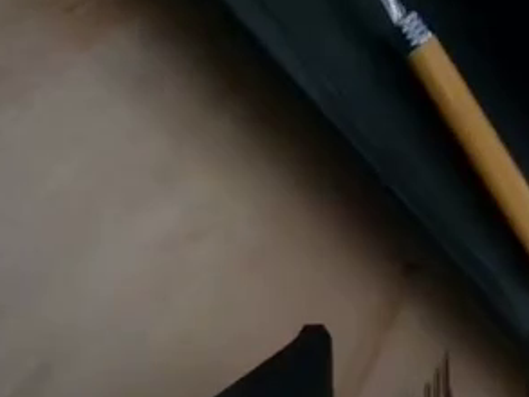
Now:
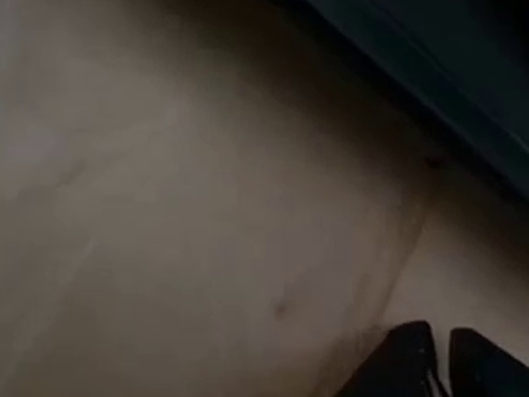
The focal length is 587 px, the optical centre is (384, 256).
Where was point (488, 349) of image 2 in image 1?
on the gripper
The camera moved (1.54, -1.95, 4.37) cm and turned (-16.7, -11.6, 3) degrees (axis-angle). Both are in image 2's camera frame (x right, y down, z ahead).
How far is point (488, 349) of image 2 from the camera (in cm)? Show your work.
Match in image 1: it moves with the camera, so can't triangulate
Depth by eye ≈ 9.2 cm
